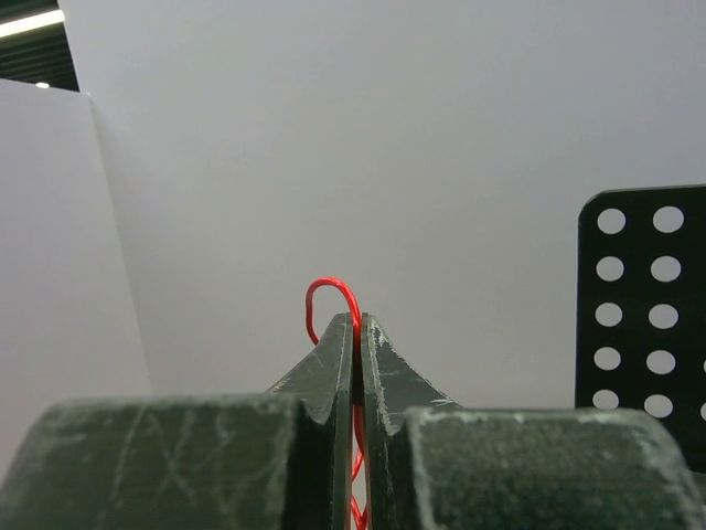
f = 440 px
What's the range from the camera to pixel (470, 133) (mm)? Somewhere near 612 millimetres.
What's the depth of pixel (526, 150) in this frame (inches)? About 24 inches.
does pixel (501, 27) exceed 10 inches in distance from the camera yes
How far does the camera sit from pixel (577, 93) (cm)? Close to 57 centimetres.
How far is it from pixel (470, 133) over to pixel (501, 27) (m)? That's roughly 0.14 metres.
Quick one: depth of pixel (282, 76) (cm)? The camera is 66 centimetres from pixel (282, 76).
